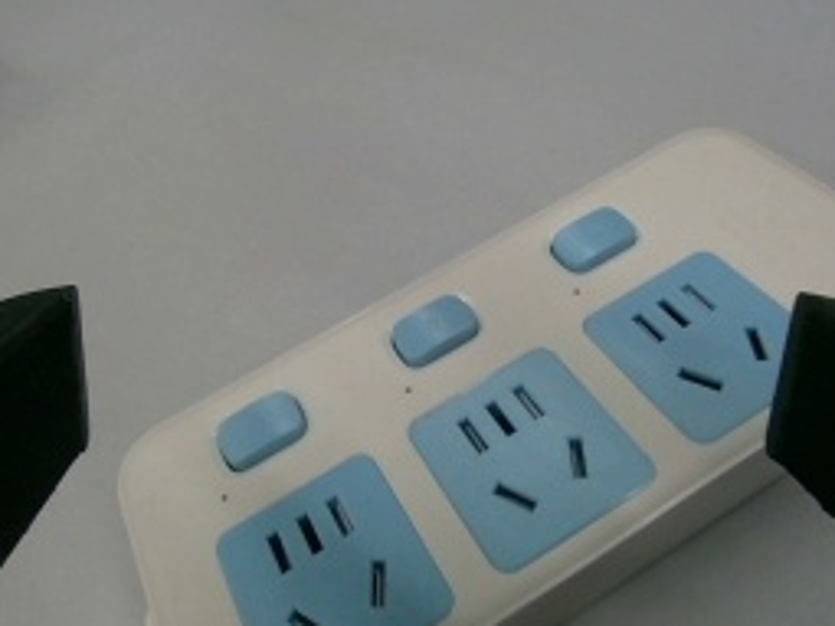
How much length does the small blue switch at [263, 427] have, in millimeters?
19
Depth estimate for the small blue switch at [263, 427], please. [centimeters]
14.8
